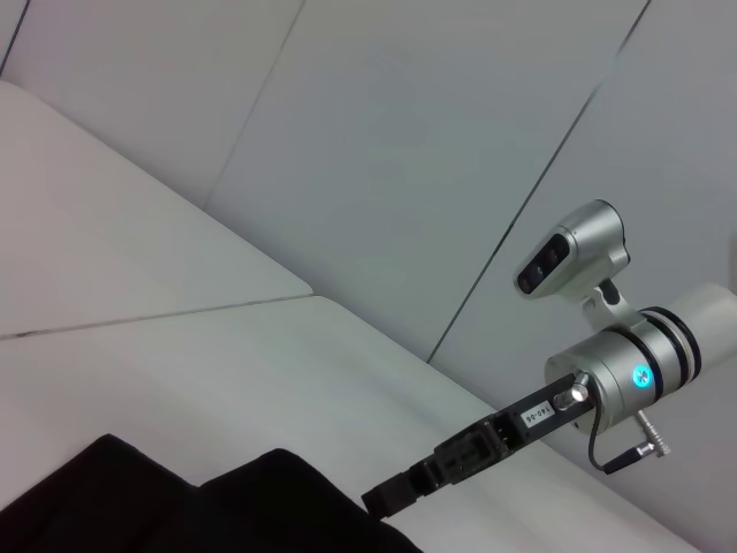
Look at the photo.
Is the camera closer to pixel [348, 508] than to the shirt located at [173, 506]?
no
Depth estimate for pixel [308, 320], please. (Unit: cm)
79.0 cm
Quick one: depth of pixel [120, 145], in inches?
40.3 in
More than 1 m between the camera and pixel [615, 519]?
no
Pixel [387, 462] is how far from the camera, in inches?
22.6 in
